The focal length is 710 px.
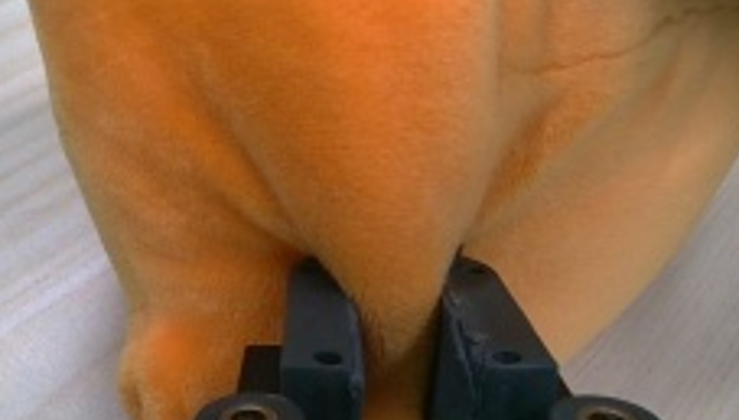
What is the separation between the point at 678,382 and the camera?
0.540 ft

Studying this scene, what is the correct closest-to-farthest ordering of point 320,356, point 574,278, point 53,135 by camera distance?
point 320,356 < point 574,278 < point 53,135

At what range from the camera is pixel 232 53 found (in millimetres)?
86

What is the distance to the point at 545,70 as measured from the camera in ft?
0.37

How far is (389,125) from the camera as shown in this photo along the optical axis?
0.09m

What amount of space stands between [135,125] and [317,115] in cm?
2.2

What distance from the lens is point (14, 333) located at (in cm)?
13.9

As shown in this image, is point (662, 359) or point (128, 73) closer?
point (128, 73)

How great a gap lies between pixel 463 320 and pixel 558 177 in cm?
3.1

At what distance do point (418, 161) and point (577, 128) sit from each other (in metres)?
0.04

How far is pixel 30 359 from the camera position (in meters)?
0.14

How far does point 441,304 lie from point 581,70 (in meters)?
0.05

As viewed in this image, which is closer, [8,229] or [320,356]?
[320,356]

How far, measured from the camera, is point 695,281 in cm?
18.7

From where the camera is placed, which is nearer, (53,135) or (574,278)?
(574,278)

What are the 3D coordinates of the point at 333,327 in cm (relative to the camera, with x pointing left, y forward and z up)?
(0.4, 8.1, -1.4)

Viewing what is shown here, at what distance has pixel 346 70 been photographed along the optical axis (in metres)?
0.09

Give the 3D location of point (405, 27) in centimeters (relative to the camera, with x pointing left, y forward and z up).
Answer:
(-0.4, 8.7, 2.1)

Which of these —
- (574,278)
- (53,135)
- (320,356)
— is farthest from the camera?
(53,135)

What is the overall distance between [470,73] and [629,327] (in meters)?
0.11

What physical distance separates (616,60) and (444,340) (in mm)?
57

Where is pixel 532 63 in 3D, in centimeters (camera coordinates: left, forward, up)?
(-2.4, 11.1, 2.2)

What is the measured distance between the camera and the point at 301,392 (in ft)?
0.24
